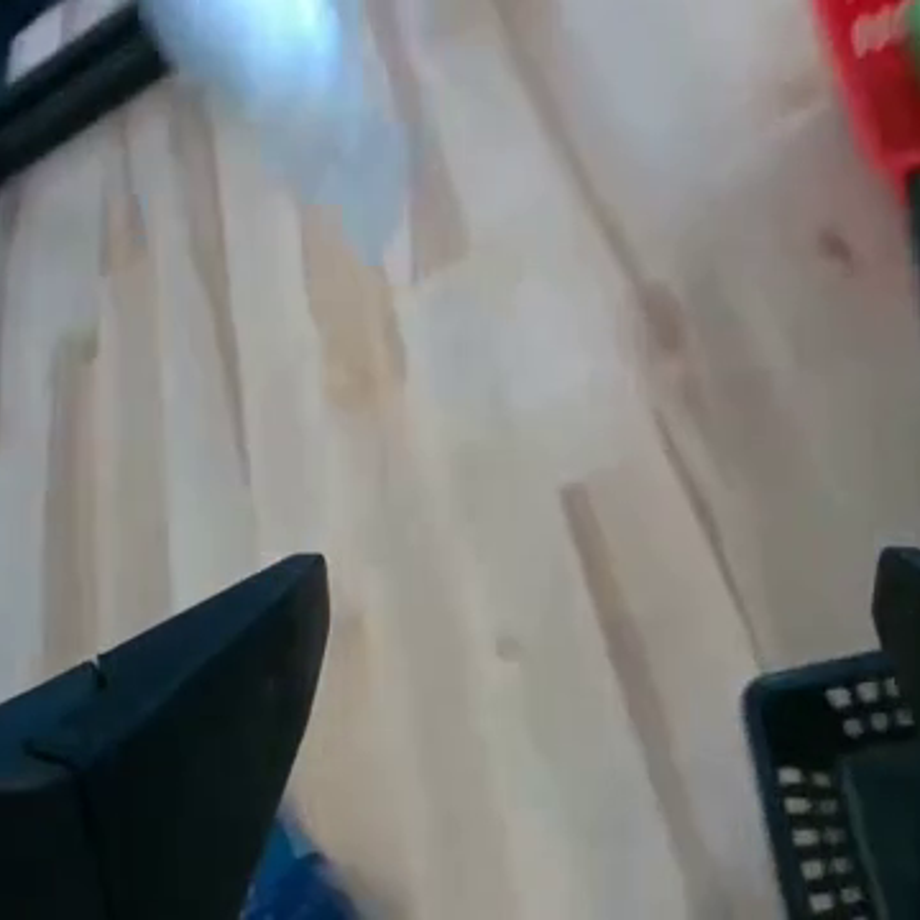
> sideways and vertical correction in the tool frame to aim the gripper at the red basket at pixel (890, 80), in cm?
right: 11.5 / up: 7.7
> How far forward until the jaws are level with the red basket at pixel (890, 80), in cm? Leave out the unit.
23.4
